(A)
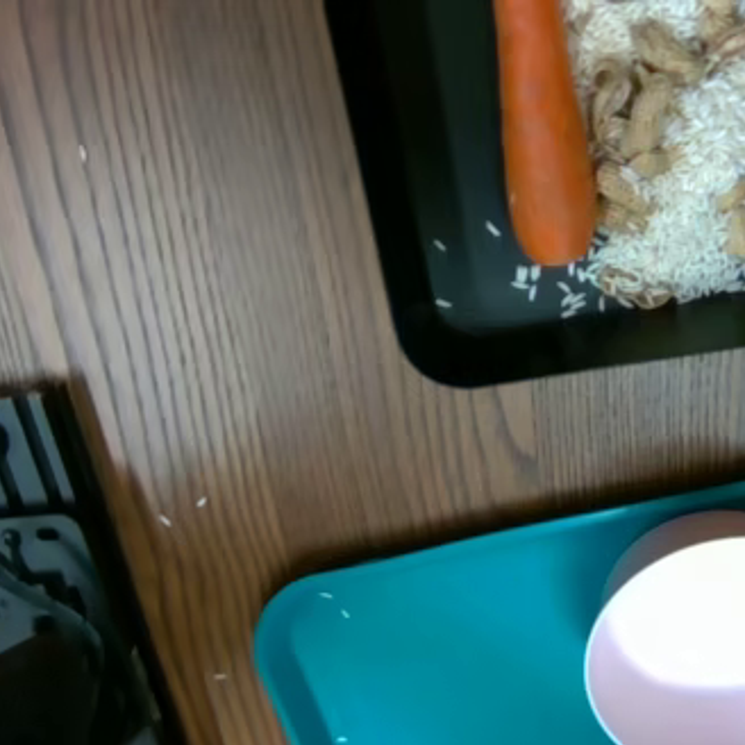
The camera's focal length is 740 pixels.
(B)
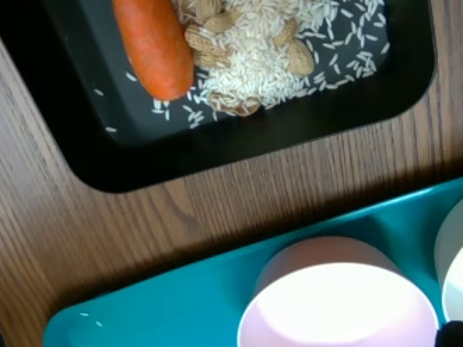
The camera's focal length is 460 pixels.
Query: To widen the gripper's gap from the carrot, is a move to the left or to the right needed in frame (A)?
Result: left
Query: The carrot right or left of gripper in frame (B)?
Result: left
